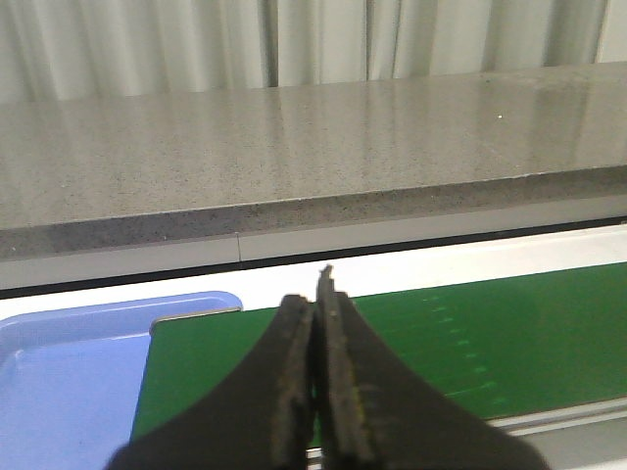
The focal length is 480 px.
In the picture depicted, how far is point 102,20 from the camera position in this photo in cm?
105.9

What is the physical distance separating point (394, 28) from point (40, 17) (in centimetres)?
77.5

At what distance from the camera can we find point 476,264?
0.61 metres

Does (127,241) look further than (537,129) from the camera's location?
No

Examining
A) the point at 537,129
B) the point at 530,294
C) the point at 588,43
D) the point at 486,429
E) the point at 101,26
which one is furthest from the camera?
the point at 588,43

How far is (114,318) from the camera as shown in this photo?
1.674 feet

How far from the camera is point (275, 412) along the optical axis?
0.07 meters

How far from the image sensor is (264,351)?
0.294ft

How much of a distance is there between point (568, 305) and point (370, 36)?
89.8 centimetres

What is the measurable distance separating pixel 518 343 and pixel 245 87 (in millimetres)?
938

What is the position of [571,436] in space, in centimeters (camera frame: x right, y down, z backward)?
(18.8, 16.3, -35.3)

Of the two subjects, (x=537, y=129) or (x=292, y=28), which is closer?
(x=537, y=129)

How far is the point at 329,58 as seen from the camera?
116.0 centimetres

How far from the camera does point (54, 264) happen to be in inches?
23.09

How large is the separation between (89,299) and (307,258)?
0.27 m

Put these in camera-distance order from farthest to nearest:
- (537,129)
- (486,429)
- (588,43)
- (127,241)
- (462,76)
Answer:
(588,43) → (462,76) → (537,129) → (127,241) → (486,429)

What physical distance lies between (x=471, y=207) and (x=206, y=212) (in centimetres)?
33.9

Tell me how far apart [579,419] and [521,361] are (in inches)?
2.04

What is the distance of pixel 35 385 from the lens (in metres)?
0.46

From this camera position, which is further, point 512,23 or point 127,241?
point 512,23

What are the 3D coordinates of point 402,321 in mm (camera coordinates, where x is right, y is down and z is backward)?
(77, 95, -419)

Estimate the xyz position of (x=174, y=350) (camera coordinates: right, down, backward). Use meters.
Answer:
(-0.116, 0.114, -0.401)

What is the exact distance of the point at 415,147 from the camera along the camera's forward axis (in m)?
0.73
